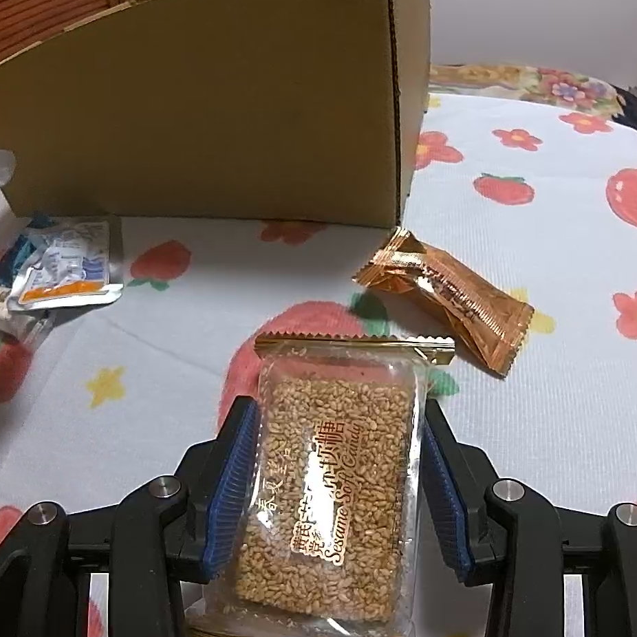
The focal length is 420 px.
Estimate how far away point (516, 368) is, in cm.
14.0
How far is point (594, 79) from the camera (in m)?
1.009
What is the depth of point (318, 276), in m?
0.183
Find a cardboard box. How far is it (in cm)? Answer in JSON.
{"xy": [267, 93], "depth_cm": 15.8}
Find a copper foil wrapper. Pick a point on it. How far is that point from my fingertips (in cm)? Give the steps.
Where the fingertips would meet: pixel (339, 416), depth ≈ 12.9 cm
Copper foil wrapper: pixel (485, 316), depth ≈ 14.7 cm
Forward = object depth - fingertip depth = 14.7 - 12.9 = 1.8 cm
Right of the fingertips ≈ 5.3 cm
Down from the fingertips ≈ -3.0 cm
Total distance = √(forward² + right² + down²) = √(1.8² + 5.3² + (-3.0)²) = 6.4 cm
